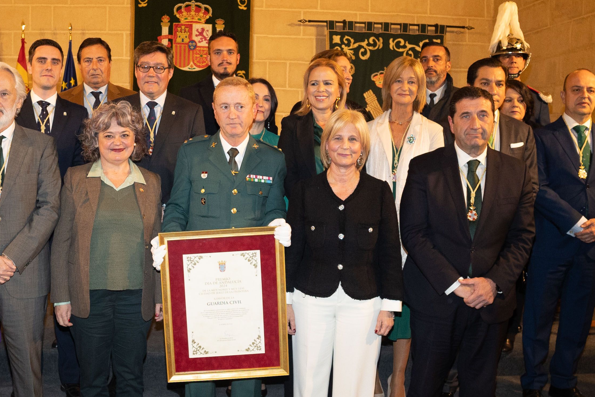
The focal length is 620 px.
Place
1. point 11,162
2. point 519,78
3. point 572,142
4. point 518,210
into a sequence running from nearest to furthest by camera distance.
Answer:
1. point 11,162
2. point 518,210
3. point 572,142
4. point 519,78

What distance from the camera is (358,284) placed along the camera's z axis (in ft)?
9.16

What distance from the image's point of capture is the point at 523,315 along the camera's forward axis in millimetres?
3859

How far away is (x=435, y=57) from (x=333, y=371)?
2.37 m

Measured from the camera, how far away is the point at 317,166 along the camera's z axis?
327 centimetres

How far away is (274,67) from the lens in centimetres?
733

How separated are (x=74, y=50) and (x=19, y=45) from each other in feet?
2.31

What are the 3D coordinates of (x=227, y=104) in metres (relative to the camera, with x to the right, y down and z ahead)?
(-0.32, -0.42, 2.77)

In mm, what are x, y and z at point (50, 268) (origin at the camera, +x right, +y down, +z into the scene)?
(-1151, 331, 2764)

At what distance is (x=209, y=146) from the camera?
2.84 metres

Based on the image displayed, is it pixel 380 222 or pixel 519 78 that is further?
pixel 519 78

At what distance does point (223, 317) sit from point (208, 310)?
0.07 m

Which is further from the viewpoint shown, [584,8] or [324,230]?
[584,8]

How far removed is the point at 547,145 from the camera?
386 cm

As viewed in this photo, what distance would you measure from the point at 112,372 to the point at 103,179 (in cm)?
104

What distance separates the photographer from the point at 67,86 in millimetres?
5907

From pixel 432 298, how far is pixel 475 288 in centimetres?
18

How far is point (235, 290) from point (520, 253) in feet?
4.39

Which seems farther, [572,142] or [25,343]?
[572,142]

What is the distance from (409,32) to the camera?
758cm

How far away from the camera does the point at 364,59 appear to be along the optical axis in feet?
24.5

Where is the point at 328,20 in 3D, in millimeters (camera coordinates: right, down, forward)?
(327, -2082, 7378)

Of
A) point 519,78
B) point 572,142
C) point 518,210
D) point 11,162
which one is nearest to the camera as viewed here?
point 11,162
